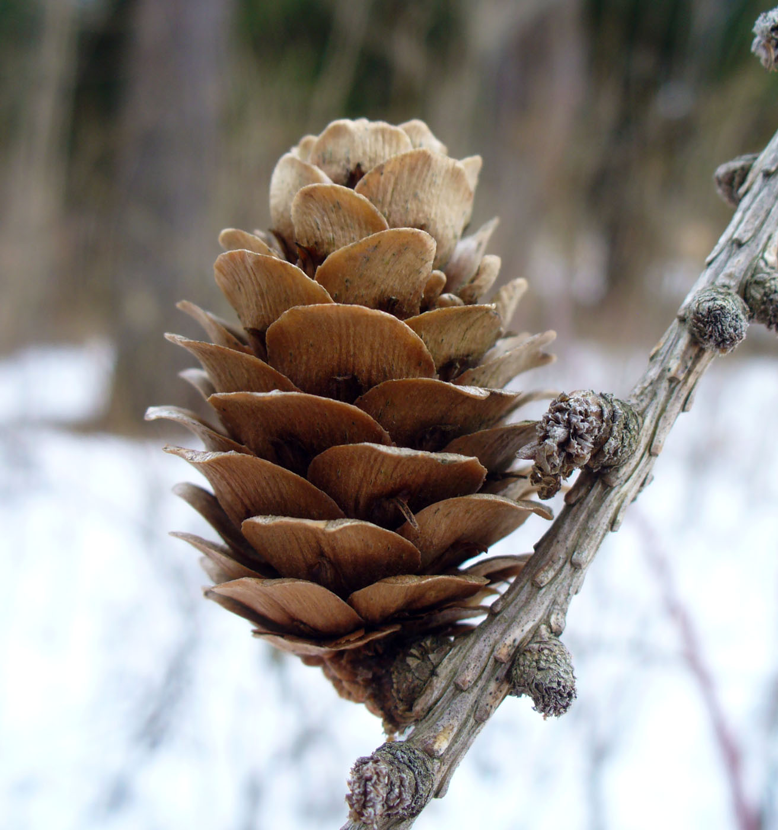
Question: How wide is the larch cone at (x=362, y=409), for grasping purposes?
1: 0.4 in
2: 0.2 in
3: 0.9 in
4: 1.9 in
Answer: 3

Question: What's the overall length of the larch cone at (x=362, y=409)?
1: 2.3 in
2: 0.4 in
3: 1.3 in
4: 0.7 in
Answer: 3

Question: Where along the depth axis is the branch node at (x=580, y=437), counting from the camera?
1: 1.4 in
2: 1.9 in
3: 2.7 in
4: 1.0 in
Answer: 2

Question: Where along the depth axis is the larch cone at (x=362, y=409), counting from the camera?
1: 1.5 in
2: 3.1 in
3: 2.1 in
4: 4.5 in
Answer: 3

